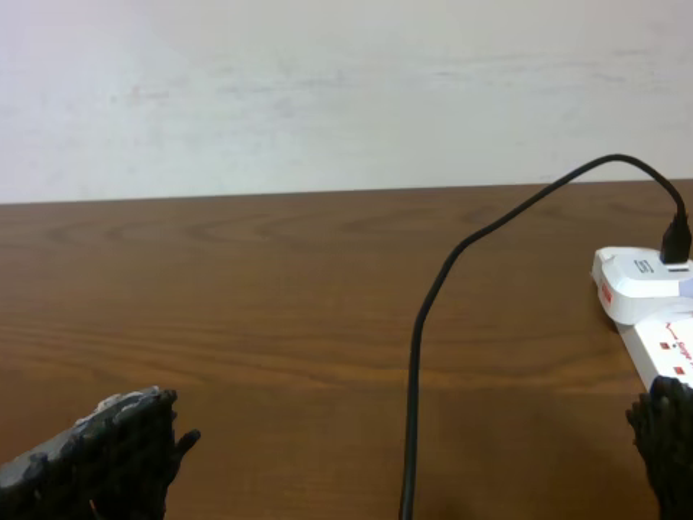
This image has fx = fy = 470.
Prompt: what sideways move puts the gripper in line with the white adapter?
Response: 17.2 cm right

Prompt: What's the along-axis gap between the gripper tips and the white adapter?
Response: 20.2 cm

